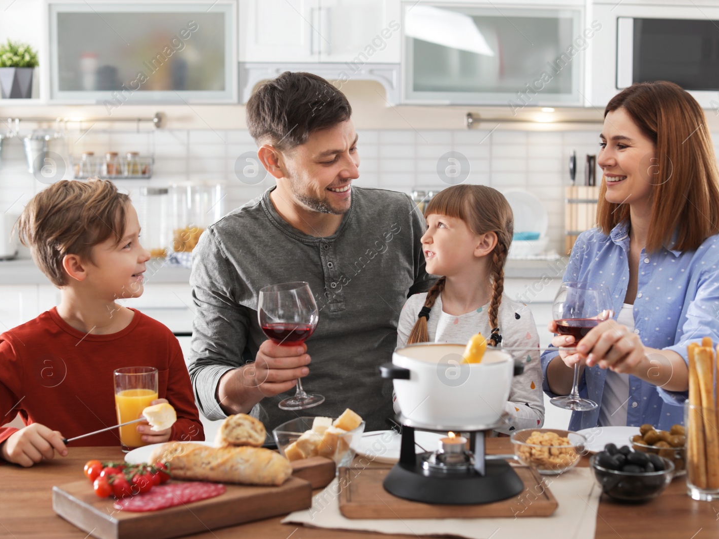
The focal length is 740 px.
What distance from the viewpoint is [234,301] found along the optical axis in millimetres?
1834

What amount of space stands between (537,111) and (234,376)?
2759mm

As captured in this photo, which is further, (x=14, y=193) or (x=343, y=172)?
(x=14, y=193)

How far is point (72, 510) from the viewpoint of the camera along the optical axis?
3.28ft

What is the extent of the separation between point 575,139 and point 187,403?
2884mm

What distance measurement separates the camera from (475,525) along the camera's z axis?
996 millimetres

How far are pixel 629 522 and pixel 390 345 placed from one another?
94 cm

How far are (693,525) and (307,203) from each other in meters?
1.09

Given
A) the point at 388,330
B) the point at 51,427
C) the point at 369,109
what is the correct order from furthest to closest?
the point at 369,109
the point at 388,330
the point at 51,427

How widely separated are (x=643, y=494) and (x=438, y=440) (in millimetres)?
352

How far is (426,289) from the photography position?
6.59 ft

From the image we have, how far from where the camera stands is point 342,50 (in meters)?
3.35

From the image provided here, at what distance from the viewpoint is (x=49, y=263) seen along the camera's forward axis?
1681 millimetres

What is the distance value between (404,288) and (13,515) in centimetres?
112

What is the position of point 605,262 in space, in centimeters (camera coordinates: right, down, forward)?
(61, -2, 184)

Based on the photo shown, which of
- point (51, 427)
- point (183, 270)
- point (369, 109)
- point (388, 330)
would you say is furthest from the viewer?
point (369, 109)

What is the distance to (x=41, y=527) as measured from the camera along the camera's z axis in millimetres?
998

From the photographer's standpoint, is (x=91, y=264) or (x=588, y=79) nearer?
(x=91, y=264)

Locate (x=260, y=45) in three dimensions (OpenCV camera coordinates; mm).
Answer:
(-448, -1013, 3351)

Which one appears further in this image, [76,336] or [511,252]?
[511,252]

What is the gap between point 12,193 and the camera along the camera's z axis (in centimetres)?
375

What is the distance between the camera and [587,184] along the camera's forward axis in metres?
3.78

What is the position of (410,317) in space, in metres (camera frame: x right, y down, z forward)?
(0.12, 0.12, 1.82)
